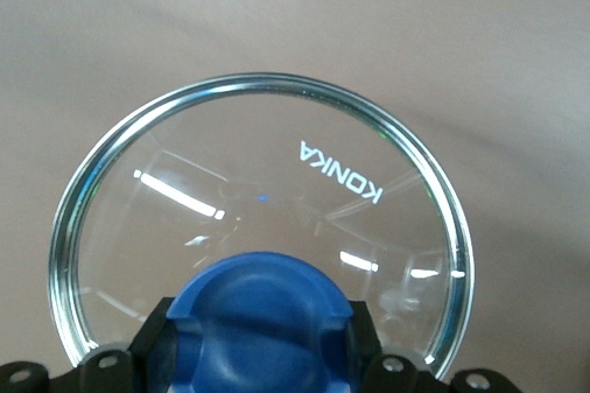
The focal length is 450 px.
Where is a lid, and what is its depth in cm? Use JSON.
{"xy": [230, 186], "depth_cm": 40.0}
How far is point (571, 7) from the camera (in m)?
0.348
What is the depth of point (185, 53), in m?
0.401
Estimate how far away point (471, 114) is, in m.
0.380
